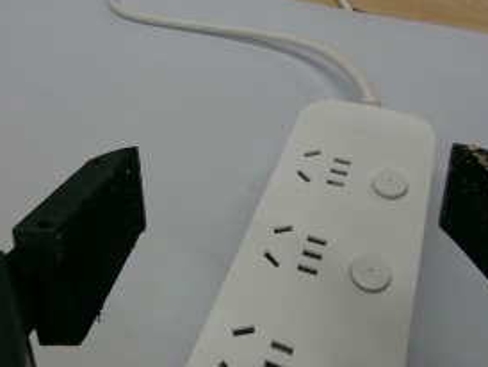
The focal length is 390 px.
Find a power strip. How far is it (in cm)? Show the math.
Location: (316, 300)
Endpoints: (248, 231), (419, 256)
Size in pixels = √((419 − 248)² + (256 − 231)²) = 173 px
True size ≈ 6.7 cm
Distance from the camera = focal length × true size / size in pixels = 390 × 6.7 / 173 = 15.1 cm
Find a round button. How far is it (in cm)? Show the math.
Location: (369, 269)
Endpoints: (357, 286), (382, 261)
Size in pixels = √((382 − 357)² + (286 − 261)²) = 35 px
True size ≈ 1.4 cm
Distance from the camera = focal length × true size / size in pixels = 390 × 1.4 / 35 = 15.6 cm
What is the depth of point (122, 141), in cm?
24.3
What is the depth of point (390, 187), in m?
0.16
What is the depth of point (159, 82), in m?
0.28
